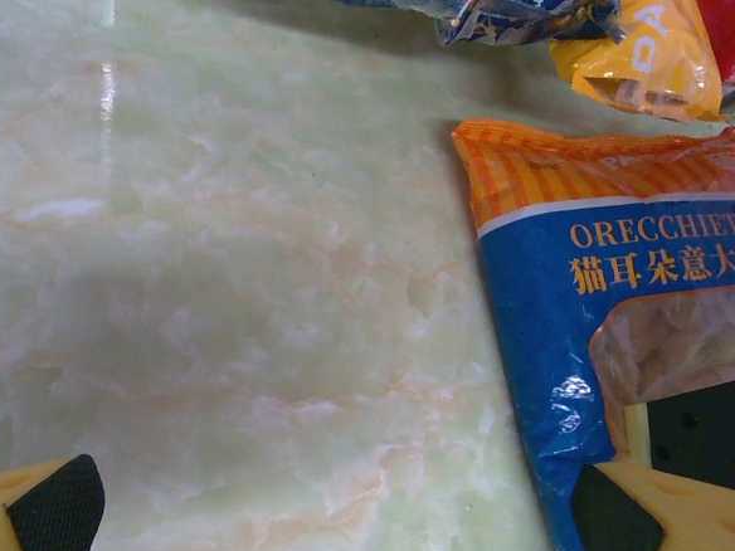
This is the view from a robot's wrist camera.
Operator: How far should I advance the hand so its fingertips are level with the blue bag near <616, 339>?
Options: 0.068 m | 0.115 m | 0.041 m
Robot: 0.115 m
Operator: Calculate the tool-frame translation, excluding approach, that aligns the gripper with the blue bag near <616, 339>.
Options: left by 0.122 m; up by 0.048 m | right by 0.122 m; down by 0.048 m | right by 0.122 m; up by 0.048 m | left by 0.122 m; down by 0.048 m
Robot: right by 0.122 m; down by 0.048 m
